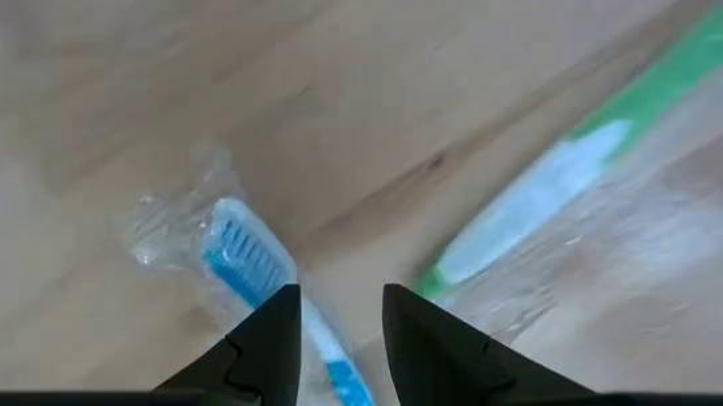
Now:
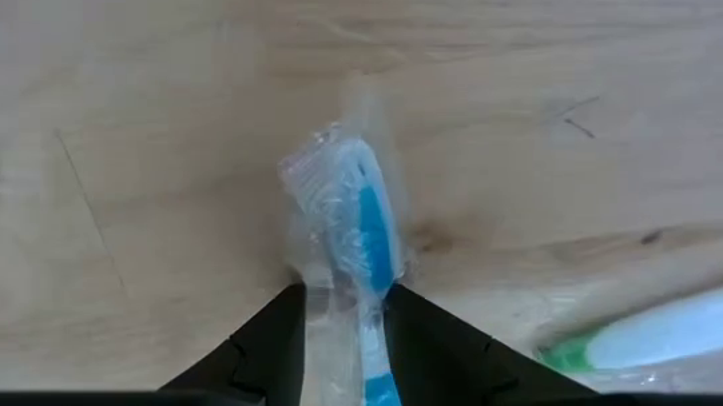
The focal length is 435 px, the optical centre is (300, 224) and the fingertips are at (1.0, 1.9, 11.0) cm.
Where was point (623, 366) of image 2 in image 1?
[470, 274]
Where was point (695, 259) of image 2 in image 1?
[485, 163]
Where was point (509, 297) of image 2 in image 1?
[363, 254]
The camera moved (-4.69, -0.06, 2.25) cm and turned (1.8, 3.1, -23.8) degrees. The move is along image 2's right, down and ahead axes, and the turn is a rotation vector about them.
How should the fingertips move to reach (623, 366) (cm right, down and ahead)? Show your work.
Match in image 1: (470, 274)
Lens distortion: small
Without the rotation = (470, 274) rotated by (-1.8, -3.1, 23.8) degrees = (408, 346)
Disparity in x = 408 - 623 = -215 px
Pixels from centre = 408 - 300 = 108 px
Depth = (focal length · move right - pixels from centre · move ahead) / disparity = (435 · (-4.69) - 108 · 2.25) / (-215) = (-2040.15 - 243) / (-215) = -2283.15 / (-215) = 10.6 cm
Right of the camera = (x - centre x) · depth / focal length = (623 - 300) · 10.6 / 435 = 7.9 cm
Down from the camera = (y - centre y) · depth / focal length = (366 - 224) · 10.6 / 435 = 3.5 cm
Offset = (right, down, depth) - fingertips = (7.9, 3.5, 10.6) - (1.0, 1.9, 11.0) = (6.9, 1.6, -0.4) cm
Is that point where the fingertips would close? no
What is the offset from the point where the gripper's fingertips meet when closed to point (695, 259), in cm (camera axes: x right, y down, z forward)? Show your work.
Match in image 1: (485, 163)
Lens distortion: small
Without the rotation = (485, 163) rotated by (-1.8, -3.1, 23.8) degrees = (464, 251)
Disparity in x = 464 - 695 = -231 px
Pixels from centre = 464 - 300 = 164 px
Depth = (focal length · move right - pixels from centre · move ahead) / disparity = (435 · (-4.69) - 164 · 2.25) / (-231) = (-2040.15 - 369) / (-231) = -2409.15 / (-231) = 10.4 cm
Right of the camera ≈ 9.6 cm
Down from the camera ≈ 0.9 cm
Offset = (right, down, depth) - fingertips = (9.6, 0.9, 10.4) - (1.0, 1.9, 11.0) = (8.6, -1.0, -0.6) cm
Is that point where the fingertips would close? no
